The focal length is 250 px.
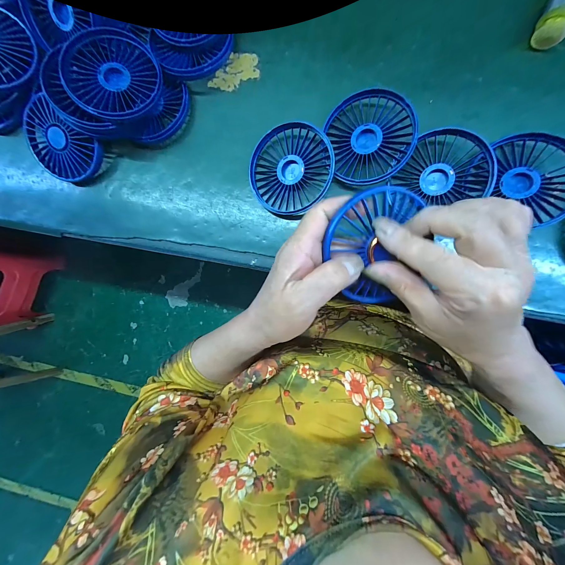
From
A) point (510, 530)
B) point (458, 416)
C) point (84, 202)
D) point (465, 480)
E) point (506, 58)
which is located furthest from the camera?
point (84, 202)

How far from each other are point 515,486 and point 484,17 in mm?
405

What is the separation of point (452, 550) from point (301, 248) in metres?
0.194

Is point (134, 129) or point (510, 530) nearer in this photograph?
point (510, 530)

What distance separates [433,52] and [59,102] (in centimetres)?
36.6

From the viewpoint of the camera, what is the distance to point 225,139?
277 mm

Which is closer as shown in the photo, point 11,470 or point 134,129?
point 134,129

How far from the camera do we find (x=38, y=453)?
1.037m

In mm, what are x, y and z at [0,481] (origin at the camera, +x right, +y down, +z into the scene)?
(-1146, 806, 1010)

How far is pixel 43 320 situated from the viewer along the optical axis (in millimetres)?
1031

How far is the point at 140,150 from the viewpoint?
29.1cm

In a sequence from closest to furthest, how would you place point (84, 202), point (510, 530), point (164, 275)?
point (510, 530) < point (84, 202) < point (164, 275)

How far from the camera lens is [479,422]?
0.196m

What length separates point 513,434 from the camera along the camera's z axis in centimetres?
18.5

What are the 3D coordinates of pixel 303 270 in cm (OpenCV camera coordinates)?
(1.5, -0.9, 17.7)

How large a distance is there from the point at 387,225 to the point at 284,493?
182 millimetres

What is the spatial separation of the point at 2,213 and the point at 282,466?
448 millimetres

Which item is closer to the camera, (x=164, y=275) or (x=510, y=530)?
(x=510, y=530)

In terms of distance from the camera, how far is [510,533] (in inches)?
5.70

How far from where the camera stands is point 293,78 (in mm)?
267

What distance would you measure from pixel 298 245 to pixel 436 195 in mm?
160

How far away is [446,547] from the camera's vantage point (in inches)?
5.46

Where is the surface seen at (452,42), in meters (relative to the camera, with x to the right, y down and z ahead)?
(0.166, -0.235, 0.244)
